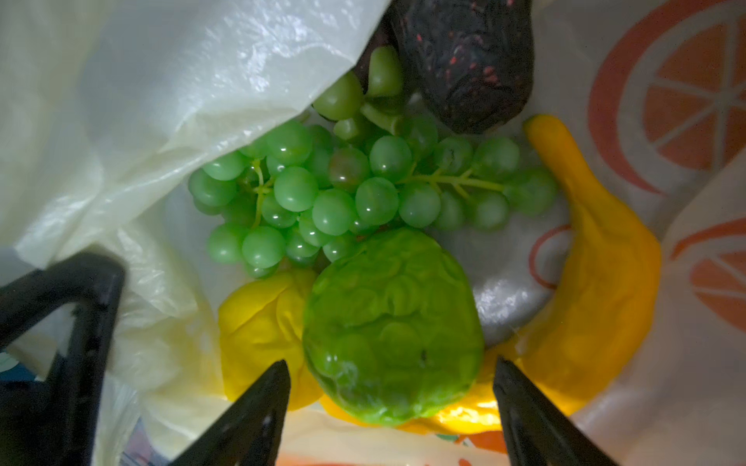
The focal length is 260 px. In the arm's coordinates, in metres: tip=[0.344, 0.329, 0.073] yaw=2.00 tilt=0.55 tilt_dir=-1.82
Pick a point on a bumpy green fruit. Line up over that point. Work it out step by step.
Bumpy green fruit: pixel (393, 326)
Spot straight below the gripper: (386, 374)
Gap right in the image ≈ 0.005 m
Gap up in the image ≈ 0.021 m
Image right, in the arm's axes = (cos(yaw), sin(yaw)) = (cos(2.00), sin(2.00)) = (-0.416, 0.909)
Image up, in the arm's axes = (-sin(yaw), cos(yaw)) = (-0.909, -0.416)
Move = gap right · image right + gap up · image up = 0.005 · (-0.416, 0.909) + 0.021 · (-0.909, -0.416) = (-0.021, -0.004) m
Goal = tip + move = (0.344, 0.329) + (-0.021, -0.004) = (0.323, 0.325) m
Length of the move = √((-0.021)² + (-0.004)²) = 0.021 m
Lined up to begin with (within 0.02 m)? 0.021 ≥ 0.02, so no
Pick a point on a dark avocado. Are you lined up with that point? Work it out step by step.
Dark avocado: pixel (464, 60)
Spot straight below the gripper: (386, 374)
Gap right in the image ≈ 0.023 m
Gap up in the image ≈ 0.100 m
Image right, in the arm's axes = (cos(yaw), sin(yaw)) = (cos(2.00), sin(2.00)) = (-0.416, 0.909)
Image up, in the arm's axes = (-sin(yaw), cos(yaw)) = (-0.909, -0.416)
Move = gap right · image right + gap up · image up = 0.023 · (-0.416, 0.909) + 0.100 · (-0.909, -0.416) = (-0.100, -0.021) m
Goal = tip + move = (0.344, 0.329) + (-0.100, -0.021) = (0.244, 0.308) m
Length of the move = √((-0.100)² + (-0.021)²) = 0.102 m
Lined up (within 0.02 m)? 0.102 ≥ 0.02, so no
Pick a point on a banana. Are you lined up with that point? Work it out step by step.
Banana: pixel (597, 282)
Spot straight below the gripper: (386, 374)
Gap right in the image ≈ 0.066 m
Gap up in the image ≈ 0.032 m
Image right, in the arm's axes = (cos(yaw), sin(yaw)) = (cos(2.00), sin(2.00)) = (-0.416, 0.909)
Image up, in the arm's axes = (-sin(yaw), cos(yaw)) = (-0.909, -0.416)
Move = gap right · image right + gap up · image up = 0.066 · (-0.416, 0.909) + 0.032 · (-0.909, -0.416) = (-0.057, 0.047) m
Goal = tip + move = (0.344, 0.329) + (-0.057, 0.047) = (0.287, 0.376) m
Length of the move = √((-0.057)² + 0.047²) = 0.074 m
Lined up (within 0.02 m)? 0.074 ≥ 0.02, so no
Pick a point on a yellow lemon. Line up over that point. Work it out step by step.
Yellow lemon: pixel (262, 322)
Spot straight below the gripper: (386, 374)
Gap right in the image ≈ -0.065 m
Gap up in the image ≈ 0.004 m
Image right, in the arm's axes = (cos(yaw), sin(yaw)) = (cos(2.00), sin(2.00)) = (-0.416, 0.909)
Image up, in the arm's axes = (-sin(yaw), cos(yaw)) = (-0.909, -0.416)
Move = gap right · image right + gap up · image up = -0.065 · (-0.416, 0.909) + 0.004 · (-0.909, -0.416) = (0.023, -0.061) m
Goal = tip + move = (0.344, 0.329) + (0.023, -0.061) = (0.367, 0.268) m
Length of the move = √(0.023² + (-0.061)²) = 0.065 m
Lined up to begin with (within 0.02 m)? 0.065 ≥ 0.02, so no
